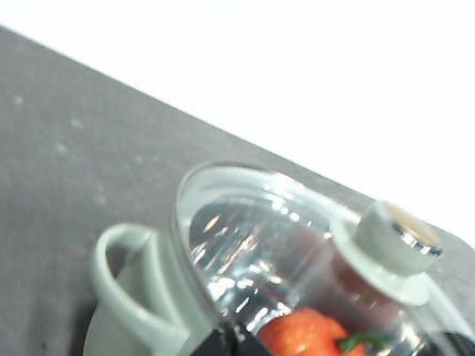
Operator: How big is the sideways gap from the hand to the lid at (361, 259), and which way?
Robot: 7.1 cm to the right, approximately.
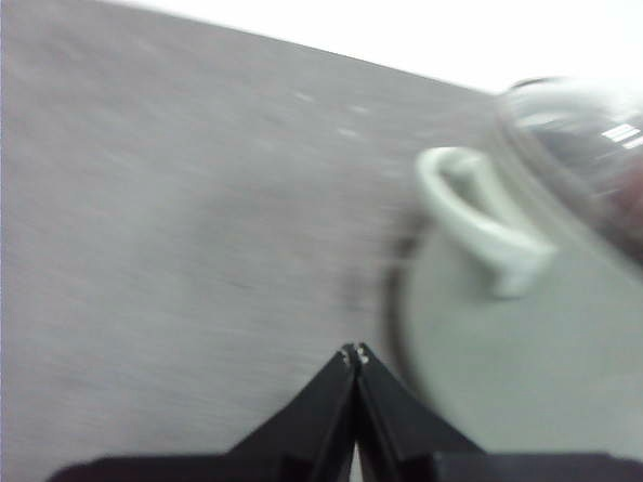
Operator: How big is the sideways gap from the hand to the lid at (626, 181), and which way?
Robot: 17.8 cm to the right, approximately.
